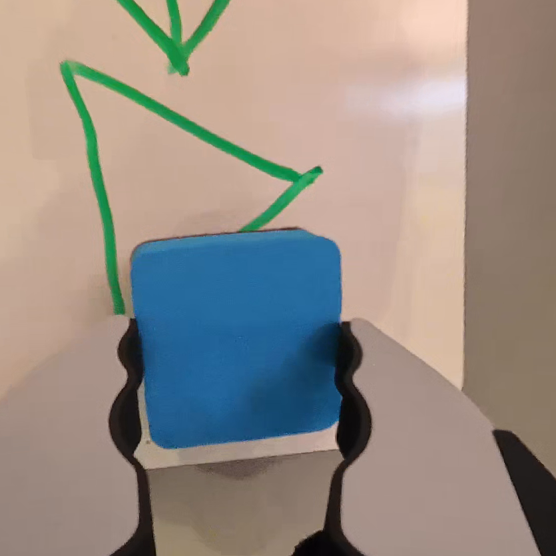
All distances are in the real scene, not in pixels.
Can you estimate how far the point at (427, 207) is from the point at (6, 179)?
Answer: ~0.120 m
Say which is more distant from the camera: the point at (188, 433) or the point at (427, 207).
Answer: the point at (427, 207)
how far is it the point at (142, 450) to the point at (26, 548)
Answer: ~0.097 m
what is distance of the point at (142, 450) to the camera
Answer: ~0.158 m
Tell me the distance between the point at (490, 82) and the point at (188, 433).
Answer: ~0.130 m
